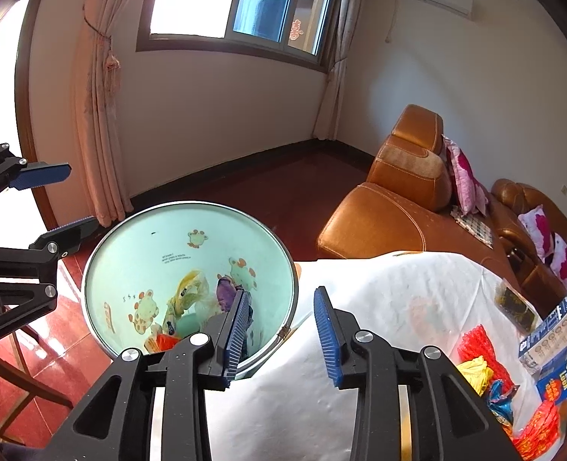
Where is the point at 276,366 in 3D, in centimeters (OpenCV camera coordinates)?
(-0.4, 8.7, 13.3)

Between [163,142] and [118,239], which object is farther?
[163,142]

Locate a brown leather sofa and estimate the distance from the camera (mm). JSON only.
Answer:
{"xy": [395, 200], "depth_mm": 907}

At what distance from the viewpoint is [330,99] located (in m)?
2.071

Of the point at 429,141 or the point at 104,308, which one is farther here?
the point at 429,141

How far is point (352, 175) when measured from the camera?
2093 millimetres

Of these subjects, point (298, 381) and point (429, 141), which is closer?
point (298, 381)

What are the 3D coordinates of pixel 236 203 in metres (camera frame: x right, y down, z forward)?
(-0.279, -0.164, 1.381)

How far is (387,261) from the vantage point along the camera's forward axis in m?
0.262

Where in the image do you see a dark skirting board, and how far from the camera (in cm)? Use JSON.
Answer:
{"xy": [244, 166], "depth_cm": 169.2}

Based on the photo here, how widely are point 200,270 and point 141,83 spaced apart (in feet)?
3.197

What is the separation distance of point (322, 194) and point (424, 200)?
2.732ft

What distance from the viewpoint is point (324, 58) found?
181.9 centimetres

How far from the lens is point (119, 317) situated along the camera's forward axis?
8.57 inches

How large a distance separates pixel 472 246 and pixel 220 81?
1.551 meters

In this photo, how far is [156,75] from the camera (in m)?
0.787

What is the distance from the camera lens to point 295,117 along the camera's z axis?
6.330 ft

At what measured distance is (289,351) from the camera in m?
0.146

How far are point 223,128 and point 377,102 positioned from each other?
1707 mm
